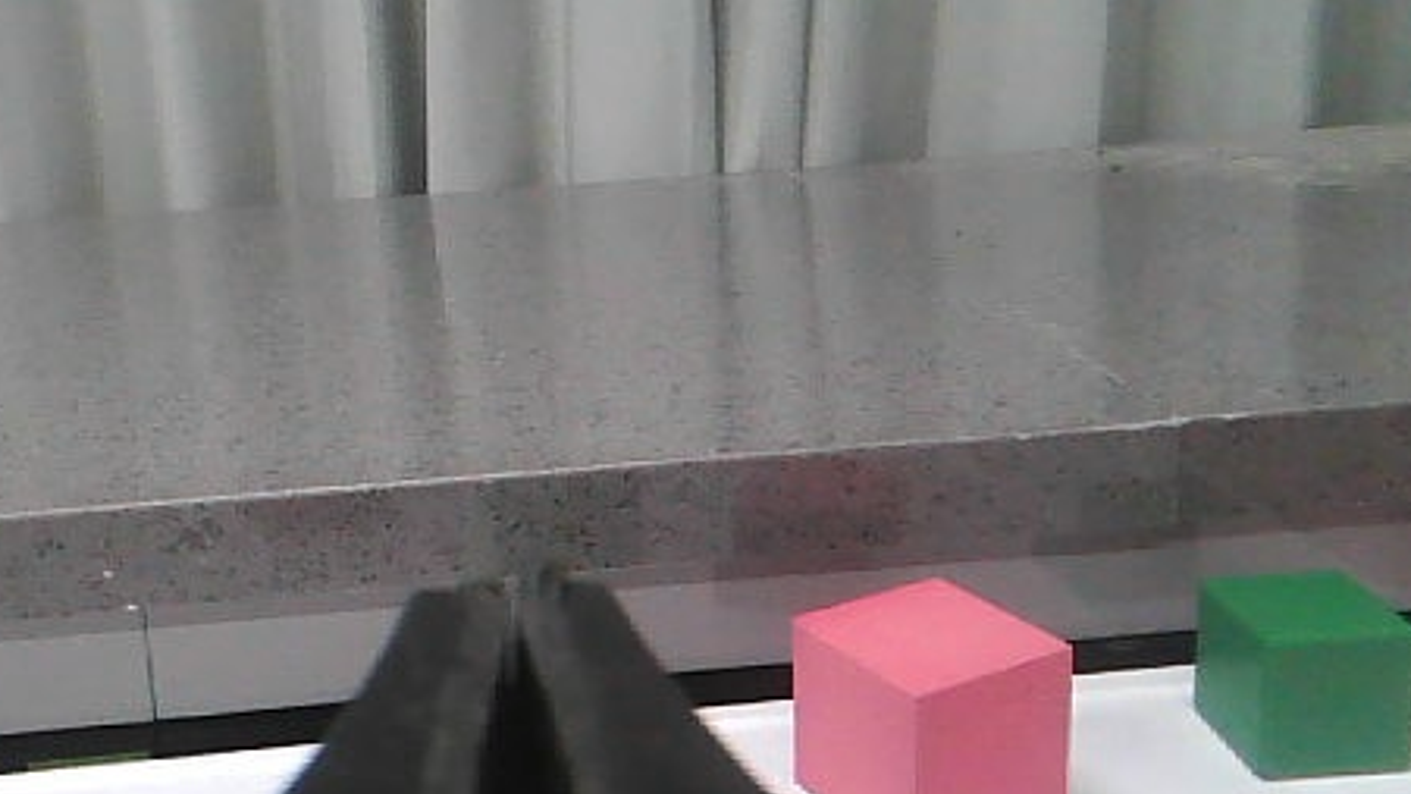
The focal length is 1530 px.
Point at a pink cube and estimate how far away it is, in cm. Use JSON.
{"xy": [935, 723], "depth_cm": 44.8}
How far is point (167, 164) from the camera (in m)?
1.145
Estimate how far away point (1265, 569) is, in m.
0.561
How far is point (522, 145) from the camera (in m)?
1.173
